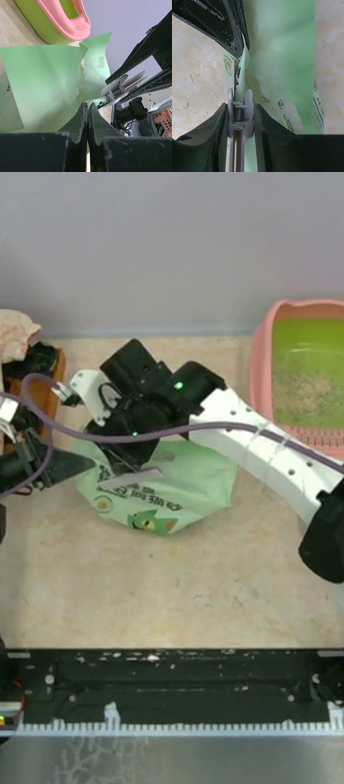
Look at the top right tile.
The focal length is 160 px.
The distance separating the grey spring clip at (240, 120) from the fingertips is 1.3 centimeters.
